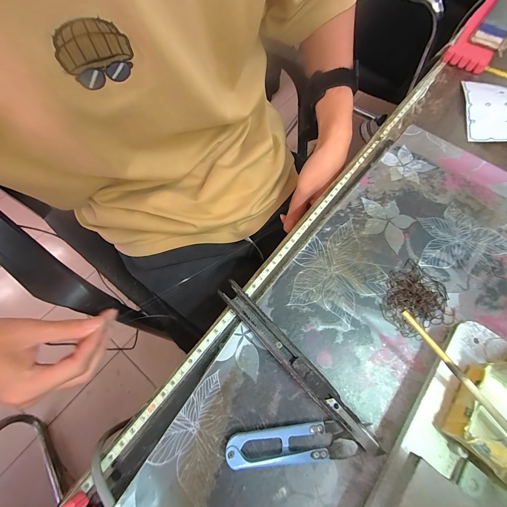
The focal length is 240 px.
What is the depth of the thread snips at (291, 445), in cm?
16.9
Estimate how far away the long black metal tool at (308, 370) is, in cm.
19.0
